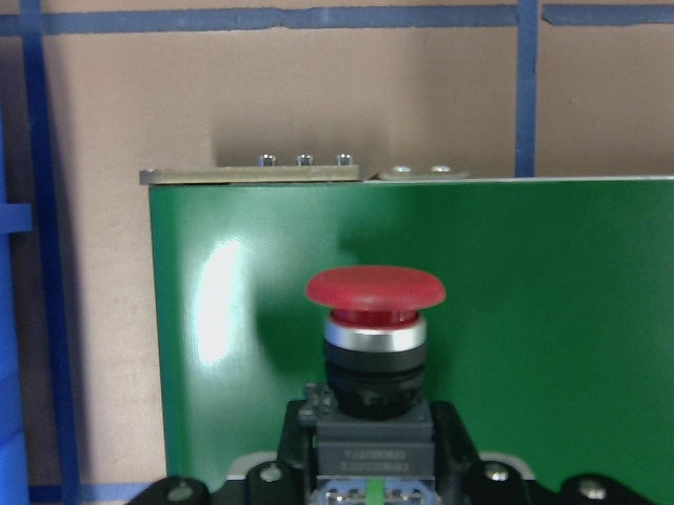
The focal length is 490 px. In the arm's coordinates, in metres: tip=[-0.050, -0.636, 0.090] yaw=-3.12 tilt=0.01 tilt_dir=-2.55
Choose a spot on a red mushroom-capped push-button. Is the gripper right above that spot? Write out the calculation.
Red mushroom-capped push-button: at (365, 295)
Going straight down, the gripper lands at: (377, 428)
Offset right in the picture ≈ -0.004 m
Offset up in the picture ≈ 0.048 m
Picture right, in the arm's axes = (cos(yaw), sin(yaw)) = (cos(-3.12), sin(-3.12)) = (-1.000, -0.022)
Picture up, in the arm's axes = (-sin(yaw), cos(yaw)) = (0.022, -1.000)
Move = offset right · picture right + offset up · picture up = -0.004 · (-1.000, -0.022) + 0.048 · (0.022, -1.000) = (0.005, -0.048) m
Goal = tip + move = (-0.050, -0.636) + (0.005, -0.048) = (-0.045, -0.684) m
Length of the move = √(0.005² + (-0.048)²) = 0.048 m
Lined up (within 0.02 m)? 0.048 ≥ 0.02, so no
